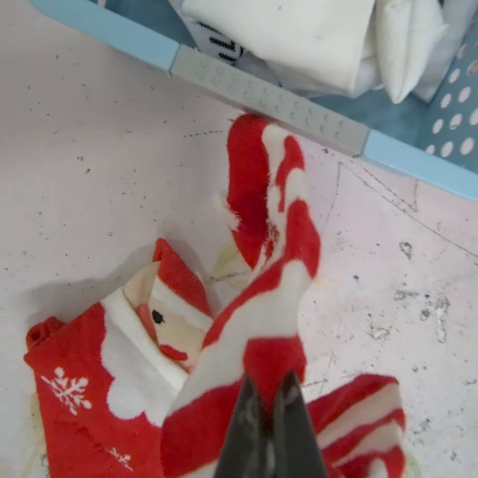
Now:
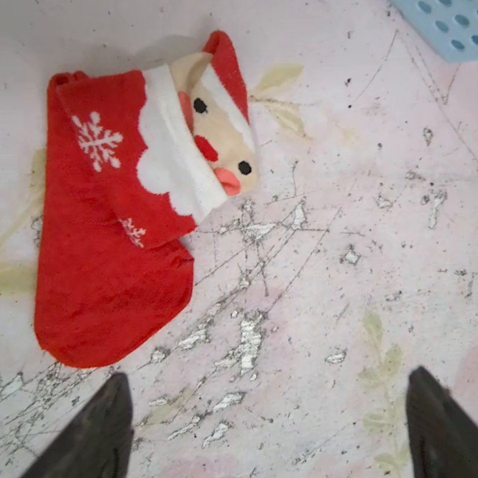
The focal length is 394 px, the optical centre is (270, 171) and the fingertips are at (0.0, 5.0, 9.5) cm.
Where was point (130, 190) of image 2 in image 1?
[106, 424]
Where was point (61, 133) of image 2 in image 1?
[44, 379]
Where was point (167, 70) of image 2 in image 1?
[121, 293]
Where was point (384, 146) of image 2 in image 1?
[361, 276]
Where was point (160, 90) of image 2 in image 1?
[118, 314]
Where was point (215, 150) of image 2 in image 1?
[181, 352]
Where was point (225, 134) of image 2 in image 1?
[186, 334]
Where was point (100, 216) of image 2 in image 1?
[94, 442]
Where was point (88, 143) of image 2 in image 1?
[60, 393]
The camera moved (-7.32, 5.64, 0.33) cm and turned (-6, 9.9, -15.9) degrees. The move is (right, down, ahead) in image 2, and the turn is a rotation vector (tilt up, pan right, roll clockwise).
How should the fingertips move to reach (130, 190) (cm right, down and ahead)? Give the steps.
Same point in image 1: (106, 424)
Lens distortion: small
Without the rotation = (106, 424) rotated by (6, -9.9, 15.9) degrees = (-31, 327)
Parallax in x = -31 − 130 = -161 px
Pixels from centre = -31 − 270 = -301 px
Depth = (focal length × move right − pixels from centre × move ahead) / parallax = (394 × (-7.32) − (-301) × 0.33) / (-161) = (-2884.08 − (-99.33)) / (-161) = -2784.75 / (-161) = 17.3 cm
Right of the camera = (x − centre x) × depth / focal length = (130 − 270) × 17.3 / 394 = -6.1 cm
Down from the camera = (y − centre y) × depth / focal length = (190 − 171) × 17.3 / 394 = 0.8 cm
From the fingertips = (right, down, depth) − fingertips = (-6.1, 0.8, 17.3) − (0.0, 5.0, 9.5) = (-6.1, -4.2, 7.8) cm
Between the fingers? no
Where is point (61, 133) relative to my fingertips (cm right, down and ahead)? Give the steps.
Same point in image 1: (44, 379)
Lens distortion: small
Without the rotation = (44, 379) rotated by (6, -9.9, 15.9) degrees = (-94, 269)
Parallax in x = -94 − 61 = -155 px
Pixels from centre = -94 − 270 = -364 px
Depth = (focal length × move right − pixels from centre × move ahead) / parallax = (394 × (-7.32) − (-364) × 0.33) / (-155) = (-2884.08 − (-120.12)) / (-155) = -2763.96 / (-155) = 17.8 cm
Right of the camera = (x − centre x) × depth / focal length = (61 − 270) × 17.8 / 394 = -9.4 cm
Down from the camera = (y − centre y) × depth / focal length = (133 − 171) × 17.8 / 394 = -1.7 cm
From the fingertips = (right, down, depth) − fingertips = (-9.4, -1.7, 17.8) − (0.0, 5.0, 9.5) = (-9.4, -6.7, 8.3) cm
Between the fingers? no
